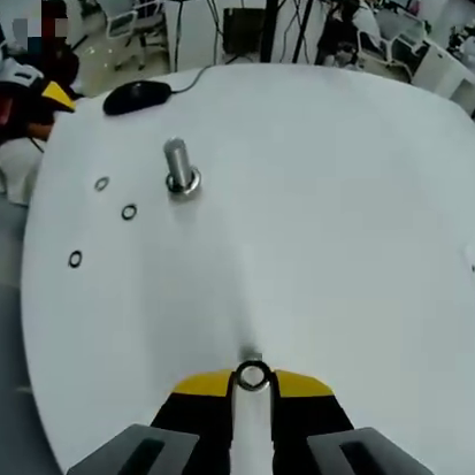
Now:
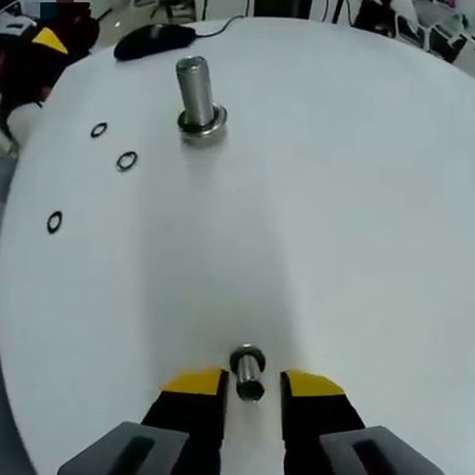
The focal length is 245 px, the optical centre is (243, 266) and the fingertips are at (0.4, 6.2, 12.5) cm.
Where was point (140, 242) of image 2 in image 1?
[145, 274]
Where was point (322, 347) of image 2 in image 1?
[300, 349]
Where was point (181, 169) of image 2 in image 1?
[171, 220]
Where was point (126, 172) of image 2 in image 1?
[129, 221]
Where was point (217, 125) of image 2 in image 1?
[195, 185]
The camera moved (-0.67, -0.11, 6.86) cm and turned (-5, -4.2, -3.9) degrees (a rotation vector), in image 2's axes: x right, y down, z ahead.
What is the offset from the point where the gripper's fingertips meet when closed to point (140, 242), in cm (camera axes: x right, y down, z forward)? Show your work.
Match in image 1: (145, 274)
Lens distortion: small
With the camera's turn undone = (145, 274) rotated by (5, 4.2, 3.9) degrees = (166, 247)
Parallax in x = 166 - 140 = 26 px
Pixels from centre = 166 - 243 = -77 px
Depth = (focal length × move right - pixels from centre × move ahead) / parallax = (245 × (-0.67) - (-77) × 6.86) / 26 = (-164.15 - (-528.22)) / 26 = 364.07 / 26 = 14.0 cm
Right of the camera ≈ -6.3 cm
Down from the camera ≈ -1.5 cm
From the fingertips = (right, down, depth) - fingertips = (-6.3, -1.5, 14.0) - (0.4, 6.2, 12.5) = (-6.7, -7.7, 1.5) cm
Would the fingertips close on that exact spot? no
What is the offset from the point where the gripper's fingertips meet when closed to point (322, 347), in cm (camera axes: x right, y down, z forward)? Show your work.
Match in image 1: (300, 349)
Lens distortion: too large to triangulate
Depth ≈ 13.4 cm
Right of the camera ≈ 4.7 cm
Down from the camera ≈ 4.8 cm
From the fingertips = (right, down, depth) - fingertips = (4.7, 4.8, 13.4) - (0.4, 6.2, 12.5) = (4.3, -1.4, 0.9) cm
Would the fingertips close on that exact spot? maybe
